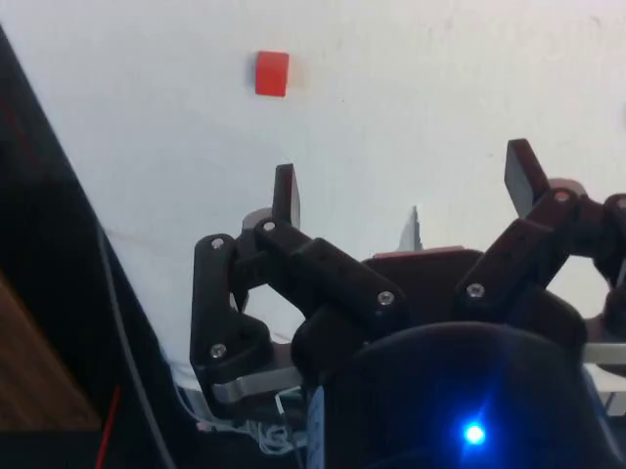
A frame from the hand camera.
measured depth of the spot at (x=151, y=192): 689 millimetres
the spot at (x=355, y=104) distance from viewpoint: 597 millimetres
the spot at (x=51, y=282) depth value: 1081 millimetres
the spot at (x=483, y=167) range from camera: 650 millimetres
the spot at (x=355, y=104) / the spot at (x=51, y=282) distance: 738 millimetres
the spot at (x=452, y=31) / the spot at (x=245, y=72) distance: 195 millimetres
